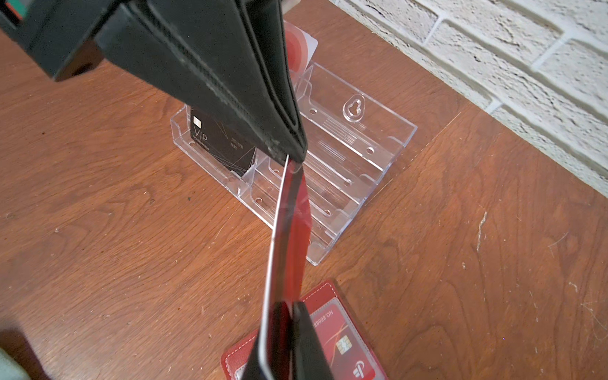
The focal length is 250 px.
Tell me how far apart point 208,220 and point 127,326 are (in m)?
0.097

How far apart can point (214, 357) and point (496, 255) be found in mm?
290

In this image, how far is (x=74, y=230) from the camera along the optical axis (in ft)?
0.684

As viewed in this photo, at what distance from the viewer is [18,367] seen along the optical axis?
6.19 inches

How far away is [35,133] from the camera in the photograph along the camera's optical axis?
240 mm

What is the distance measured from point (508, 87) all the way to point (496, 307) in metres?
0.287

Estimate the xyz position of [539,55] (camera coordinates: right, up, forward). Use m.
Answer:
(0.298, 0.161, 0.330)

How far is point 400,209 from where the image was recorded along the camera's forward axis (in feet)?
0.930

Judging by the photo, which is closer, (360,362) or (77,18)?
(77,18)

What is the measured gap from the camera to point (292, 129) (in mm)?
104

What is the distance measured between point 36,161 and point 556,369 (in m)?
0.518

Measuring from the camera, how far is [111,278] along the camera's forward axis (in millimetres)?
199

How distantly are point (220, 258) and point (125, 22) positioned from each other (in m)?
0.193

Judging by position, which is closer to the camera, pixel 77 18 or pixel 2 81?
pixel 77 18

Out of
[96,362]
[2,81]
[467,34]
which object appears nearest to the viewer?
[96,362]

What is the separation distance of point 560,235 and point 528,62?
0.207 meters

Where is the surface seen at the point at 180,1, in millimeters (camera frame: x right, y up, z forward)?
(-32, 46, 59)

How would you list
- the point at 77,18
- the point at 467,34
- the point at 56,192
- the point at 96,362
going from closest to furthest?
the point at 77,18, the point at 96,362, the point at 56,192, the point at 467,34

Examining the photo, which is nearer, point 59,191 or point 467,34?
point 59,191

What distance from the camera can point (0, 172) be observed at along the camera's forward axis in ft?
0.709

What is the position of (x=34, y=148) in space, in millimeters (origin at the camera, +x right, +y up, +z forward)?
(-281, 40, 233)

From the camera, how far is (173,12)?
0.200 feet

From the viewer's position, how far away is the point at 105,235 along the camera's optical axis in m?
0.212
